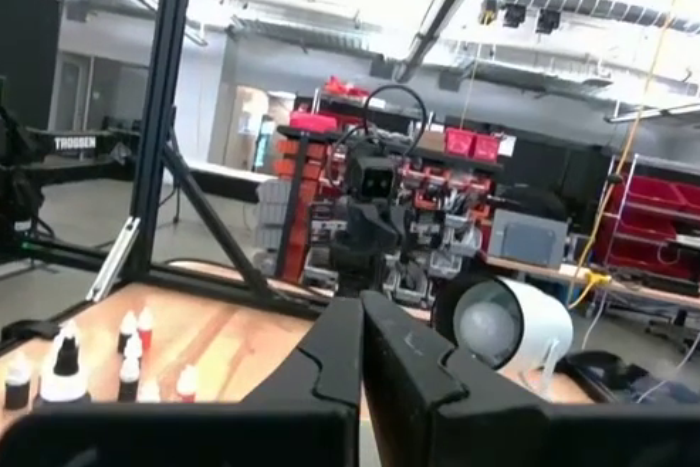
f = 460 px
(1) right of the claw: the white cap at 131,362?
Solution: no
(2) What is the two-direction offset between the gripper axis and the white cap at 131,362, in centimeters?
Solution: left 18.7 centimeters; down 21.9 centimeters
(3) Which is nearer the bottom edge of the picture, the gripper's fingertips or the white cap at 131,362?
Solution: the white cap at 131,362
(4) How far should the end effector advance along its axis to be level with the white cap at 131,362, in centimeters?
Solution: about 27.1 centimeters
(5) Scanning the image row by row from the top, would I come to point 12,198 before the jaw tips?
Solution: yes
